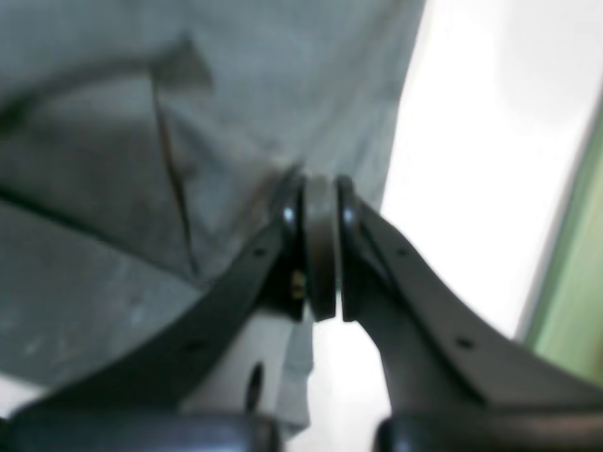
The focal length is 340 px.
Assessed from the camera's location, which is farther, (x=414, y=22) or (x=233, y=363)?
(x=414, y=22)

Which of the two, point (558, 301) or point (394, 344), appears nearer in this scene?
point (394, 344)

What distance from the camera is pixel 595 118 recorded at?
8.32 inches

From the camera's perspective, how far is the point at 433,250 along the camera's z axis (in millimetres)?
187

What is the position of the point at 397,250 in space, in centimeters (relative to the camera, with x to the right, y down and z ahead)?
(2.4, 0.6, 8.3)

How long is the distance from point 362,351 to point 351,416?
34 millimetres

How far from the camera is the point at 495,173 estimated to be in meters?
0.194

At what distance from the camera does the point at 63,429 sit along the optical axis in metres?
0.039

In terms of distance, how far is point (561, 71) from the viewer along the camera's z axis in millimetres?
202

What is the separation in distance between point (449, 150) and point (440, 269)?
0.220 feet

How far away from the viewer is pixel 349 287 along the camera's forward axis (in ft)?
0.324

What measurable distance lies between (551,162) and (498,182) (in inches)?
1.75

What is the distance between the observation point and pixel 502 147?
19.5 centimetres

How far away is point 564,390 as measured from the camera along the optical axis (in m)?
0.046

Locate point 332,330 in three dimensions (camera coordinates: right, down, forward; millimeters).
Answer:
(16, 53, 174)

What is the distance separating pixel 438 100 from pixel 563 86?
96 mm

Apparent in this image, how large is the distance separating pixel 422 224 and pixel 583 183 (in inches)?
4.90

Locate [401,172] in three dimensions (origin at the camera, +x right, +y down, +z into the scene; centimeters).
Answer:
(5.4, -2.8, 18.0)

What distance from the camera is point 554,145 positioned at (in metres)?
0.204

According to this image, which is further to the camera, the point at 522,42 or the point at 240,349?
the point at 522,42
